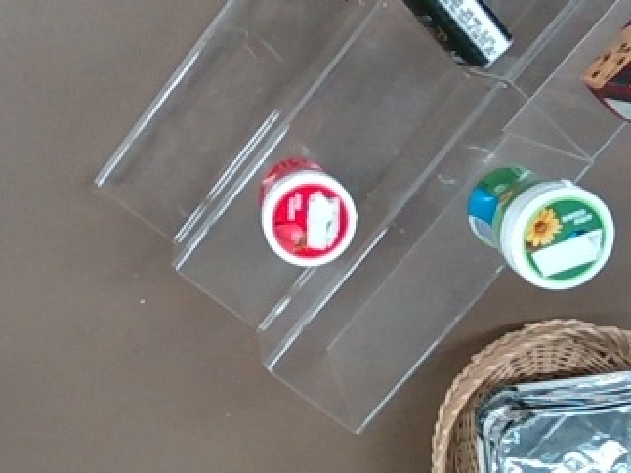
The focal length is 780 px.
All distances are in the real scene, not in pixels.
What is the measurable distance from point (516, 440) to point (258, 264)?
0.809 feet

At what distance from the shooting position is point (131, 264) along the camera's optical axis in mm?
605

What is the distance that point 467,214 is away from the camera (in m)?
0.465

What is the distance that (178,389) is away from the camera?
0.634 m

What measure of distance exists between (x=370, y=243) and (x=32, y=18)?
0.298 m

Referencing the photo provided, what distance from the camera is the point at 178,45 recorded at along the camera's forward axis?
0.569 metres

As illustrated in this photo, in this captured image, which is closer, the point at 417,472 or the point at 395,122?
the point at 395,122

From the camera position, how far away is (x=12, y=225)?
0.587 meters

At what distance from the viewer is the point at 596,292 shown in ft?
2.133

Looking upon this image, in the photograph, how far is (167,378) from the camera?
63.0cm

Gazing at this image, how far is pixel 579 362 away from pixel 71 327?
41.0cm

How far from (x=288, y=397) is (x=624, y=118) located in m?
0.345

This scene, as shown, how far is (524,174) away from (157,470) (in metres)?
0.410

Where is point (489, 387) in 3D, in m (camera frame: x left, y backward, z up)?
(-0.141, -0.640, -0.123)

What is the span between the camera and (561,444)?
62.9 cm

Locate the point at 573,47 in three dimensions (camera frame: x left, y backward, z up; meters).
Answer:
(-0.161, -0.495, 0.119)

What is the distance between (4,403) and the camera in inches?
24.53

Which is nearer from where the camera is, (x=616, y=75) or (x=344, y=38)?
(x=616, y=75)

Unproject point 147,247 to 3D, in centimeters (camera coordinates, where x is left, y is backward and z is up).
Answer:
(13.2, -60.4, -0.8)

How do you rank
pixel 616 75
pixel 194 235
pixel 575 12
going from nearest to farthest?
1. pixel 616 75
2. pixel 575 12
3. pixel 194 235

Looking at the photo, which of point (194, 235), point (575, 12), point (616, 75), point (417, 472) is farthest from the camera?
point (417, 472)

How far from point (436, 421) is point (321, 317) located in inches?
5.23
